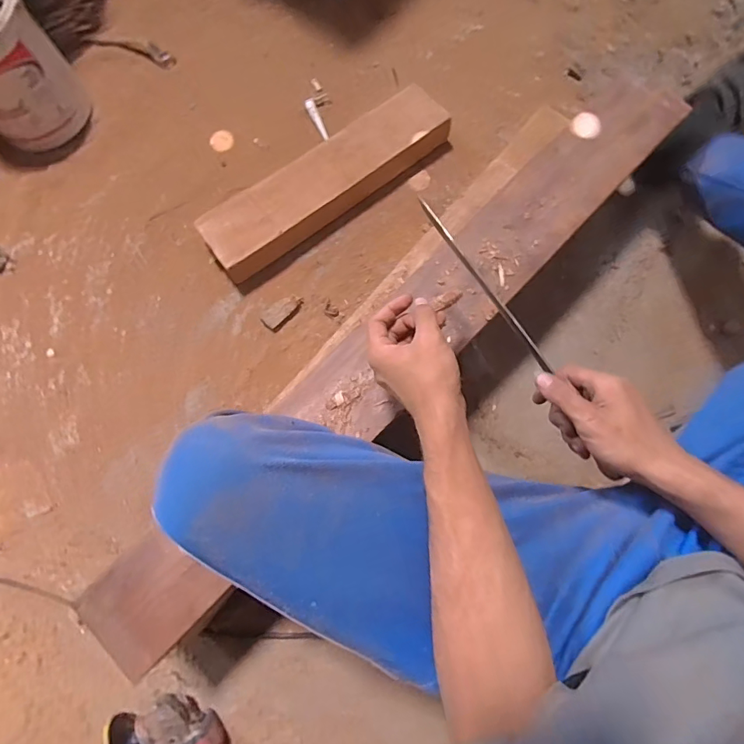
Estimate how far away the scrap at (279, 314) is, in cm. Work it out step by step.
Opposite edges: (266, 328), (299, 298)
Real size ≈ 7.4 cm
Size in the image = sqrt((299 - 266)^2 + (328 - 298)^2) = 45 px
Focal length ≈ 450 px
Distance = focal length * real size / size in the image = 450 * 7.4 / 45 = 74.0 cm
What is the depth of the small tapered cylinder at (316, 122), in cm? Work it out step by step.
Opposite edges: (307, 99), (325, 140)
Real size ≈ 8.5 cm
Size in the image = sqrt((325 - 307)^2 + (140 - 99)^2) = 45 px
Distance = focal length * real size / size in the image = 450 * 8.5 / 45 = 85.0 cm
